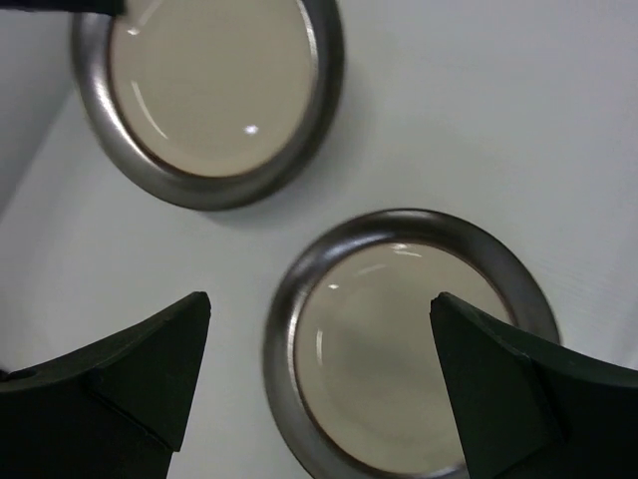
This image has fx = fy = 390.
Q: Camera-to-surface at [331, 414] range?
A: ~314 mm
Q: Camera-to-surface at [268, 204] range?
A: ~404 mm
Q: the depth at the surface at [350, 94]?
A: ~401 mm
